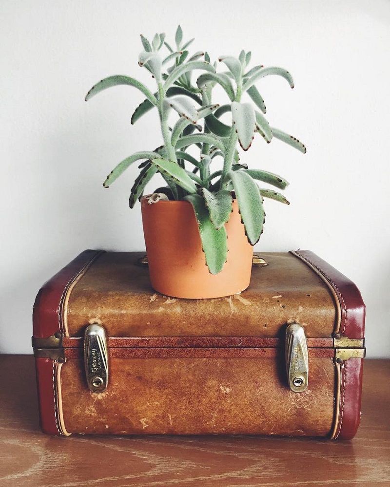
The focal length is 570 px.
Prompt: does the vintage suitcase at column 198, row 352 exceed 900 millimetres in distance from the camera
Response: Nope

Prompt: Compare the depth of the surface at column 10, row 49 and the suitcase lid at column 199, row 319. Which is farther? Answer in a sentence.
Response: When the surface at column 10, row 49 and the suitcase lid at column 199, row 319 are compared by camera distance, the farther is the surface at column 10, row 49.

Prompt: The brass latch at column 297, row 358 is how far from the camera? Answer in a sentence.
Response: Along the camera's viewing axis, the brass latch at column 297, row 358 is 61.7 centimetres out.

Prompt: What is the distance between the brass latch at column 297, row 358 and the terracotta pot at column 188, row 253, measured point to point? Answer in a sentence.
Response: As the crow flies, the brass latch at column 297, row 358 to the terracotta pot at column 188, row 253 is 16.4 centimetres.

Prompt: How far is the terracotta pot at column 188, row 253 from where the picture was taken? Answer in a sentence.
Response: The depth of the terracotta pot at column 188, row 253 is 62.3 centimetres.

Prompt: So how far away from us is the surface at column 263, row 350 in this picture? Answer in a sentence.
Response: From where the picture was taken, the surface at column 263, row 350 is about 63.1 centimetres away.

